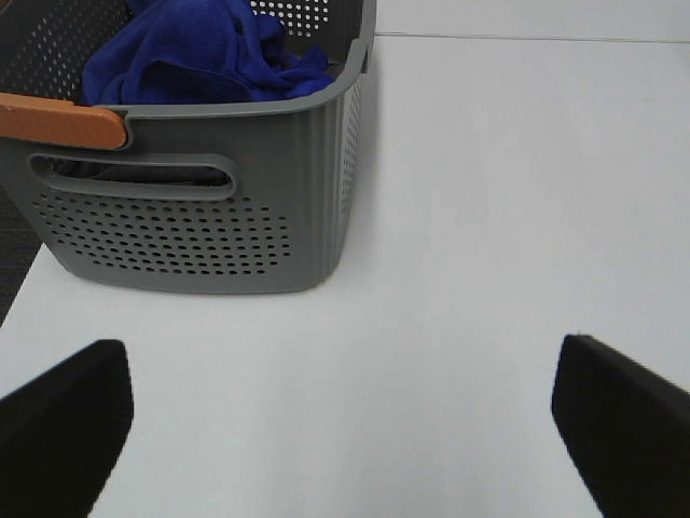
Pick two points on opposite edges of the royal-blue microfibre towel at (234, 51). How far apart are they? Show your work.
Physical span: about 22.1 cm
Endpoints: (93, 53), (319, 50)
Apparent span = sqrt((319 - 93)^2 + (53 - 50)^2) = 226 px
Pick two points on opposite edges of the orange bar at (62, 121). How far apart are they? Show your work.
Physical span: about 2.5 cm
Endpoints: (60, 145), (65, 100)
Apparent span = sqrt((65 - 60)^2 + (145 - 100)^2) = 45 px
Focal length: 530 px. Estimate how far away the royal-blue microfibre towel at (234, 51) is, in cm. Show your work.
Distance = focal length * physical span / apparent span = 530 * 22.1 / 226 = 51.8 cm
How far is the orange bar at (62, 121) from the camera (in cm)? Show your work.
Distance = focal length * physical span / apparent span = 530 * 2.5 / 45 = 29.4 cm
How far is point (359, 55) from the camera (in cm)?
30.7
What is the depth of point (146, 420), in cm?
36.2
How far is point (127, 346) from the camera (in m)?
0.397
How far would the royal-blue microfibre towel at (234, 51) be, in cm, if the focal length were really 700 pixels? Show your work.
Distance = focal length * physical span / apparent span = 700 * 22.1 / 226 = 68.5 cm
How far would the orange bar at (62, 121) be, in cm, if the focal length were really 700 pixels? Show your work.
Distance = focal length * physical span / apparent span = 700 * 2.5 / 45 = 38.9 cm
